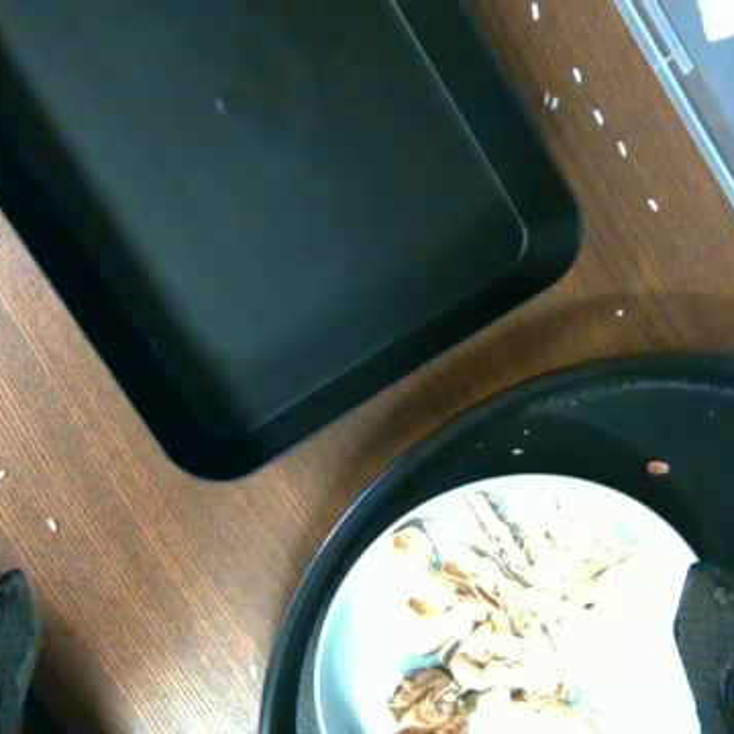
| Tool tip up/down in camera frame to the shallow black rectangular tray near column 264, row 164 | up |
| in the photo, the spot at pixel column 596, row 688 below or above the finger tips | below |
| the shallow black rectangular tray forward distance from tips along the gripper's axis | 22.4 centimeters |
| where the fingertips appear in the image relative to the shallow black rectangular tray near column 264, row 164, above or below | below |
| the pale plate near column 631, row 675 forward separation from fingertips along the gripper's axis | 14.7 centimeters |
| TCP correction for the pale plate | right: 12.9 centimeters / down: 19.8 centimeters |
